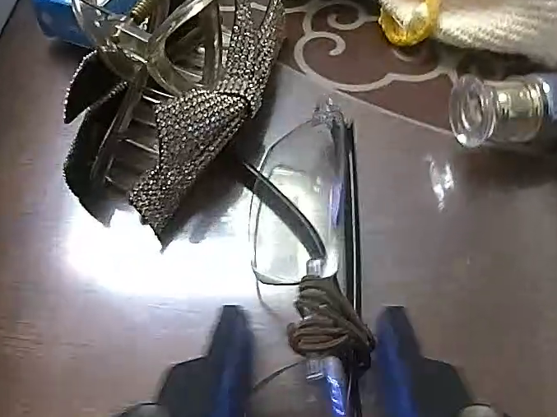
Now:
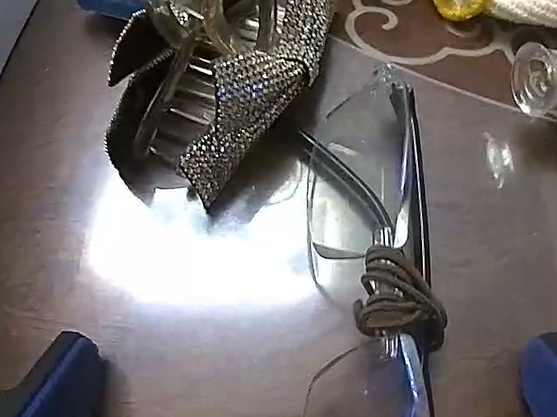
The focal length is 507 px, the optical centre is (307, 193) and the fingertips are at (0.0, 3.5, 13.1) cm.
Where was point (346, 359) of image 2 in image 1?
[284, 374]
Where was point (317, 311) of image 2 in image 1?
[259, 329]
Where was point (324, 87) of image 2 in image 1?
[269, 117]
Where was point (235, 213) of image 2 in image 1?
[184, 237]
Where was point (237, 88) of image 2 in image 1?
[178, 128]
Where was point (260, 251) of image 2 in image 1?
[207, 273]
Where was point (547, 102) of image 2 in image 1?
[482, 132]
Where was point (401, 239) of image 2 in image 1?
[333, 268]
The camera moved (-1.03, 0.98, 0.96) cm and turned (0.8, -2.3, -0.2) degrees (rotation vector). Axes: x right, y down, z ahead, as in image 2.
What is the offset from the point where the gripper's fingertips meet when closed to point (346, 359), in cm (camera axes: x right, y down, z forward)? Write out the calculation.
Same point in image 1: (284, 374)
Lens distortion: too large to triangulate
Depth ~ 11.4 cm
Right of the camera ~ 0.9 cm
Down from the camera ~ 3.9 cm
From the fingertips = (right, down, depth) - fingertips = (0.9, 3.9, 11.4) - (0.0, 3.5, 13.1) = (0.9, 0.4, -1.7) cm
Is that point where the fingertips would close? yes
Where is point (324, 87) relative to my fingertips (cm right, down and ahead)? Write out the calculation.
Same point in image 1: (269, 117)
Lens distortion: small
Corrected for the turn = (269, 117) rotated by (-0.8, 2.3, 0.2) degrees = (290, 124)
Shift in y = 124 - 87 = 37 px
Pixels from centre = 124 - 193 = -69 px
Depth = (focal length * move down - pixels from centre * move ahead) / shift = (507 * 0.98 - (-69) * 0.96) / 37 = (496.86 - (-66.24)) / 37 = 563.1 / 37 = 15.2 cm
Right of the camera = (x - centre x) * depth / focal length = (324 - 307) * 15.2 / 507 = 0.5 cm
Down from the camera = (y - centre y) * depth / focal length = (87 - 193) * 15.2 / 507 = -3.2 cm
From the fingertips = (right, down, depth) - fingertips = (0.5, -3.2, 15.2) - (0.0, 3.5, 13.1) = (0.5, -6.7, 2.1) cm
Is that point where the fingertips would close? no
